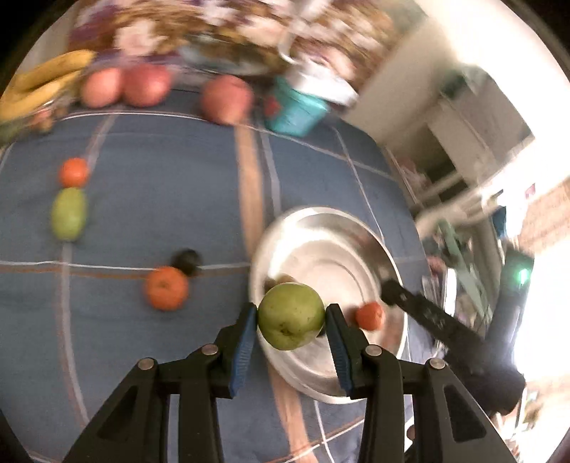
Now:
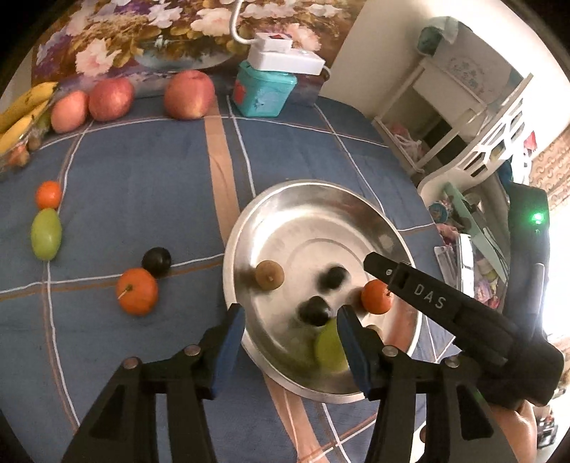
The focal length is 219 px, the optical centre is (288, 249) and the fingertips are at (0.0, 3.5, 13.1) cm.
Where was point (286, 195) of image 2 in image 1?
[308, 219]
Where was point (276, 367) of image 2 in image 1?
[287, 367]
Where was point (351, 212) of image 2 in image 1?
[359, 241]
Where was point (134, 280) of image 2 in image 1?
[167, 278]
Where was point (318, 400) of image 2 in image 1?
[315, 398]
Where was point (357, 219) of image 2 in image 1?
[362, 248]
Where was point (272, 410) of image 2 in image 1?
[273, 406]
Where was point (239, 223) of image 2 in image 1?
[265, 238]
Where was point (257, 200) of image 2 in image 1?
[282, 218]
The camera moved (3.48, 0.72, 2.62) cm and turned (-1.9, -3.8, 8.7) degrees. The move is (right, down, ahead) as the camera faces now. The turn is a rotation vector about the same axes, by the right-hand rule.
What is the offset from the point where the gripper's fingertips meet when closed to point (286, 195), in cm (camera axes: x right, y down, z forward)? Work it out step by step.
Same point in image 1: (308, 219)
Lens distortion: small
With the camera's turn undone = (308, 219) rotated by (1.9, 3.8, -8.7) degrees = (317, 208)
Shift in x = 317 - 286 = 31 px
Pixels from centre = 317 - 288 = 29 px
Depth = (focal length * move right - pixels from centre * move ahead) / shift = (219 * 3.48 - 29 * 2.62) / 31 = (762.12 - 75.98) / 31 = 686.14 / 31 = 22.1 cm
Right of the camera ~ -0.2 cm
Down from the camera ~ -5.6 cm
Offset = (right, down, depth) - fingertips = (-0.2, -5.6, 22.1) - (0.0, 3.5, 13.1) = (-0.2, -9.1, 9.0) cm
Between the fingers? no
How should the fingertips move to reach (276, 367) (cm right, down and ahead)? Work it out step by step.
Same point in image 1: (287, 367)
Lens distortion: noticeable, but triangulation still works here
With the camera's turn undone = (287, 367) rotated by (1.9, 3.8, -8.7) degrees = (318, 356)
Shift in x = 318 - 276 = 42 px
Pixels from centre = 318 - 288 = 30 px
Depth = (focal length * move right - pixels from centre * move ahead) / shift = (219 * 3.48 - 30 * 2.62) / 42 = (762.12 - 78.6) / 42 = 683.52 / 42 = 16.3 cm
Right of the camera ~ -0.9 cm
Down from the camera ~ 9.7 cm
Offset = (right, down, depth) - fingertips = (-0.9, 9.7, 16.3) - (0.0, 3.5, 13.1) = (-0.9, 6.2, 3.2) cm
Between the fingers? no
